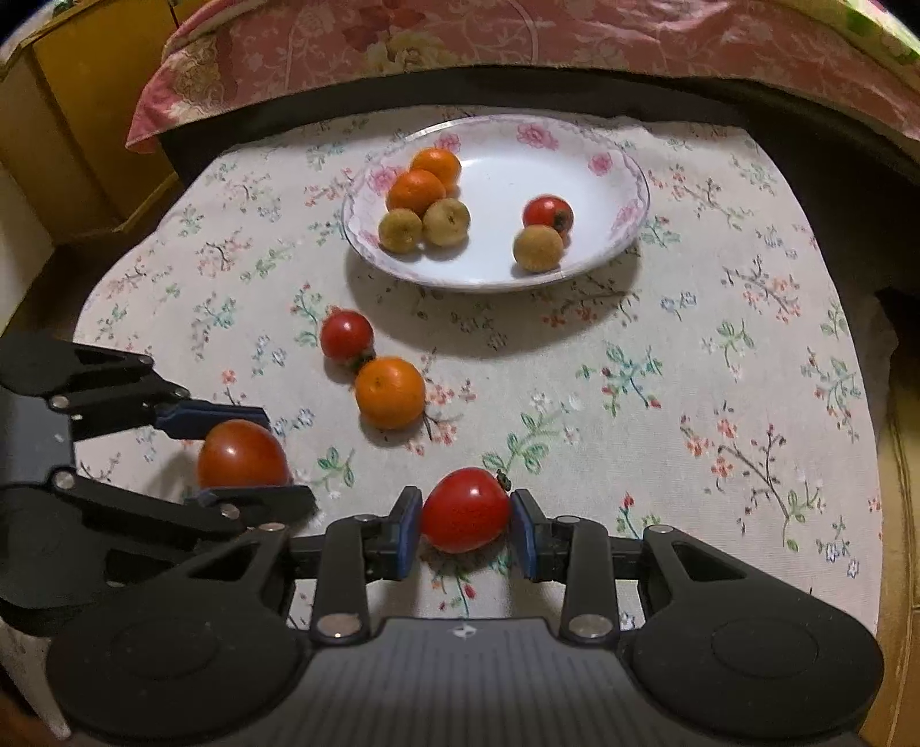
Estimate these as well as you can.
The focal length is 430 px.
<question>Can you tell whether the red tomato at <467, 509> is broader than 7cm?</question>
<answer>no</answer>
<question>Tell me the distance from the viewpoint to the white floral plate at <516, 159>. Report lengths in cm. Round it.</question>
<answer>27cm</answer>
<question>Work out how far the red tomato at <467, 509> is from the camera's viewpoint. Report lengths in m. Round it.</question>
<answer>0.13m</answer>
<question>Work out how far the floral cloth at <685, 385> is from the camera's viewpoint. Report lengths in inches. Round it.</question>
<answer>7in</answer>
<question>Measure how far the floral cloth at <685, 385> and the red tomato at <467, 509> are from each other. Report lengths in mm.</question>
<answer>124mm</answer>
